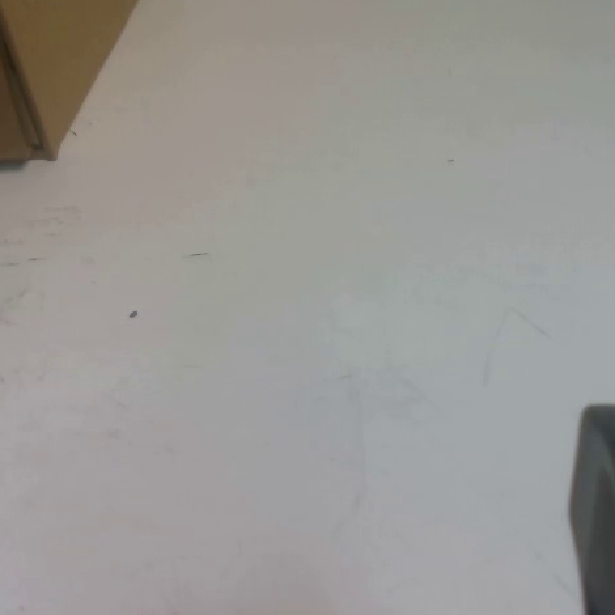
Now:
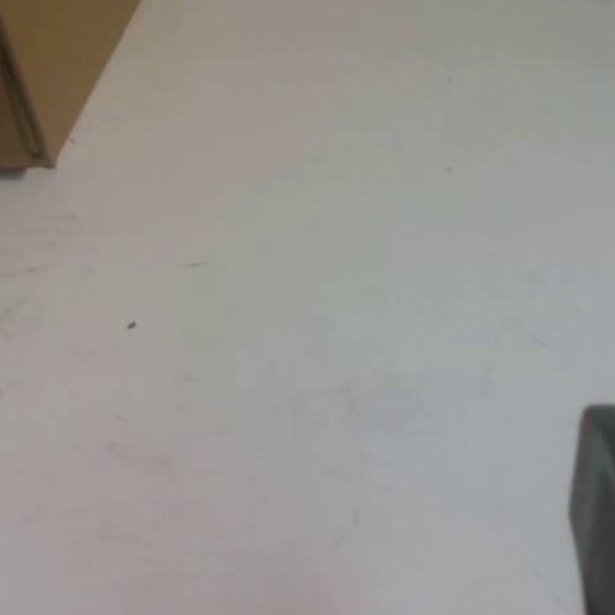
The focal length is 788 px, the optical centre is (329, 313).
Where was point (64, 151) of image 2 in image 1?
[65, 143]
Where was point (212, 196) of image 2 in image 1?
[213, 189]
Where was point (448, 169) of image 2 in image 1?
[448, 163]
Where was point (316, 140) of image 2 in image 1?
[316, 134]
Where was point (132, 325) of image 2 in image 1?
[134, 314]
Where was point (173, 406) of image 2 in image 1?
[173, 394]
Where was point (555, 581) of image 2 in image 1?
[555, 567]
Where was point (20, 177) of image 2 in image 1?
[21, 168]
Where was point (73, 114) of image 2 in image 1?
[75, 107]
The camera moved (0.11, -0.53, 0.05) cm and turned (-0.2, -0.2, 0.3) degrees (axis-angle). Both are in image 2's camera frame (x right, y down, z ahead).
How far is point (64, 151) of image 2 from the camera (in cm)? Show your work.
Same point in image 1: (65, 143)
Lens distortion: small
Without the rotation = (65, 143) rotated by (0.2, 0.2, -0.3) degrees = (67, 142)
Shift in y = 142 - 151 = -9 px, too small to triangulate
Depth by eye ≈ 45.7 cm
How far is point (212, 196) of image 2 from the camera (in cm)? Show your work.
Same point in image 1: (213, 189)
Lens distortion: small
Without the rotation = (213, 189) rotated by (0.2, 0.2, -0.3) degrees = (215, 187)
Shift in y = 187 - 196 = -9 px, too small to triangulate
Depth by eye ≈ 41.4 cm
